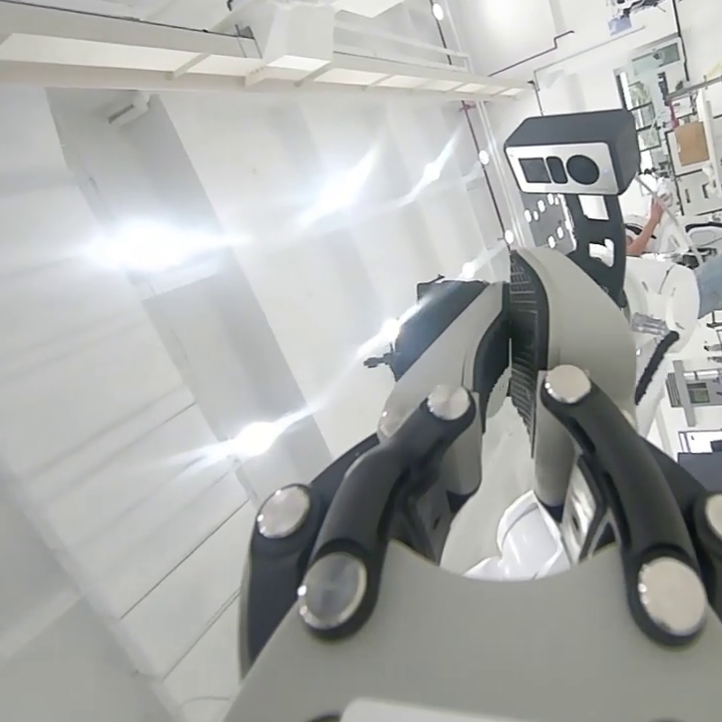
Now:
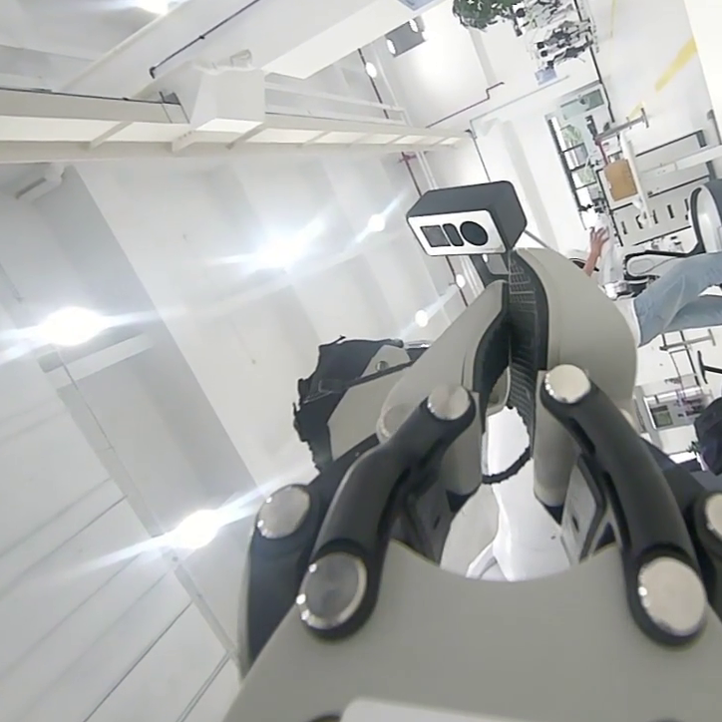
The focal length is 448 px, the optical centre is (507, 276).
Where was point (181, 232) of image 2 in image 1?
[251, 167]
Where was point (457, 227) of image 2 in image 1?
[563, 161]
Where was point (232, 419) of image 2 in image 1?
[290, 345]
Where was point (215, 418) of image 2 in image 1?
[275, 343]
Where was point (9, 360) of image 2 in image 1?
[103, 270]
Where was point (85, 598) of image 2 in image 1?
[162, 483]
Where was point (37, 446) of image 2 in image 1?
[126, 349]
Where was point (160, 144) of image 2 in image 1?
[234, 78]
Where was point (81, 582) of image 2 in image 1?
[159, 469]
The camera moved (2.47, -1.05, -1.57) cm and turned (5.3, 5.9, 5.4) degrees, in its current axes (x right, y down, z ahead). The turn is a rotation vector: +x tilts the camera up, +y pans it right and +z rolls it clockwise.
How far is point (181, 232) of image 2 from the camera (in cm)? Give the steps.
Match in image 1: (251, 167)
Lens distortion: small
Without the rotation = (251, 167) rotated by (-5.3, -5.9, -5.4) degrees = (183, 232)
Disparity in x = 183 − 181 = 2 px, too small to triangulate
Depth by eye ≈ 431.9 cm
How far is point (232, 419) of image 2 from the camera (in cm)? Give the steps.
Match in image 1: (290, 345)
Lens distortion: small
Without the rotation = (290, 345) rotated by (-5.3, -5.9, -5.4) degrees = (235, 418)
Disparity in x = 235 − 232 = 3 px, too small to triangulate
Depth by eye ≈ 419.7 cm
